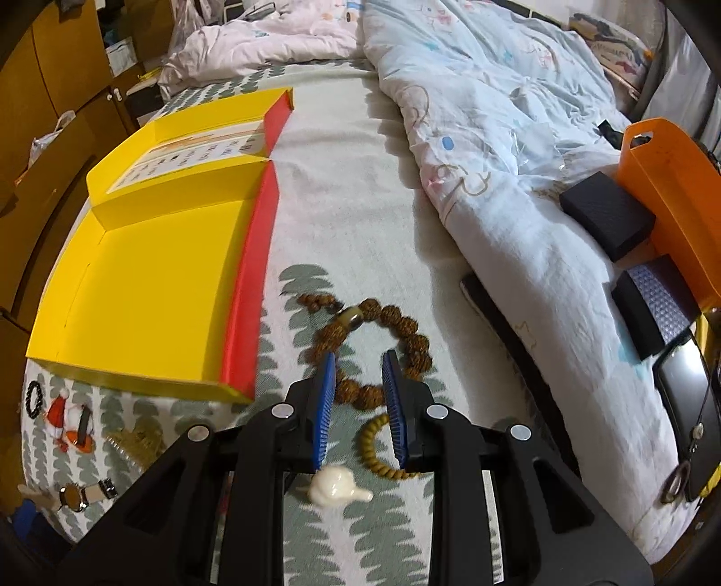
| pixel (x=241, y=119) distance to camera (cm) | 43 |
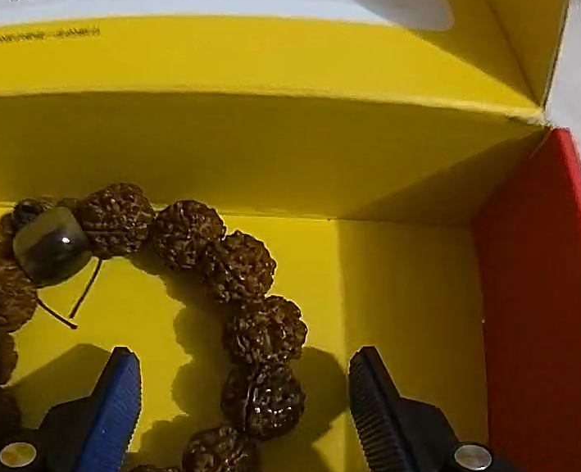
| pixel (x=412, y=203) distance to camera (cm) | 14 |
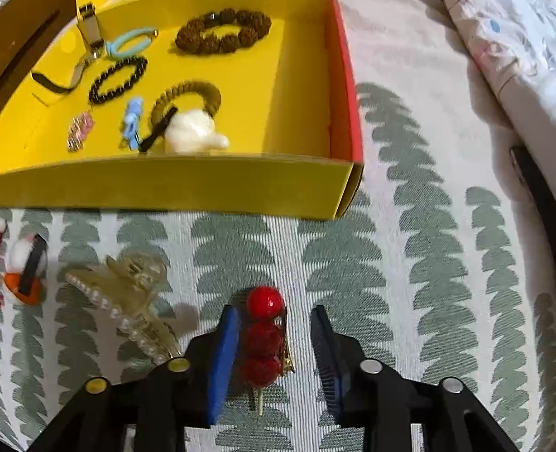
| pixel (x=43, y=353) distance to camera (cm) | 15 |
